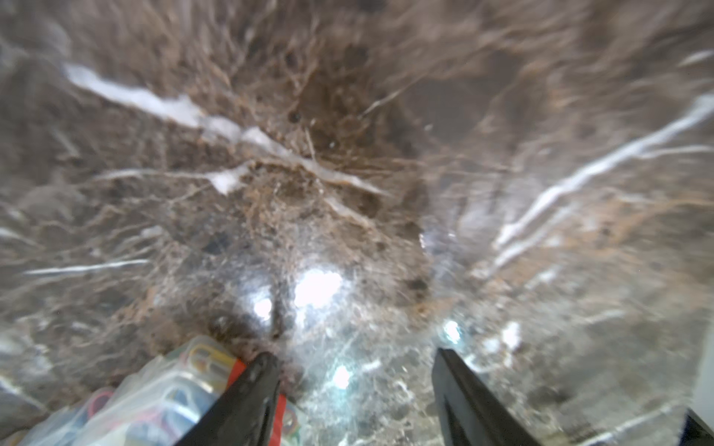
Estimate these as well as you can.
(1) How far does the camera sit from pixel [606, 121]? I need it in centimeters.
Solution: About 7.5 cm.
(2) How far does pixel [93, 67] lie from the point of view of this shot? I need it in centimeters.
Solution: Approximately 6.2 cm.
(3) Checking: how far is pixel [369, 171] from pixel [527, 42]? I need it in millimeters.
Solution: The distance is about 52 mm.
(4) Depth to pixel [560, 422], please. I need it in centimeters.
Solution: Depth: 14.4 cm.
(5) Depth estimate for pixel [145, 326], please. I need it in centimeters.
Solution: The camera is 9.6 cm from pixel [145, 326].
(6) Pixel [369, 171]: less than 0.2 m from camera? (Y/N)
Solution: Y.
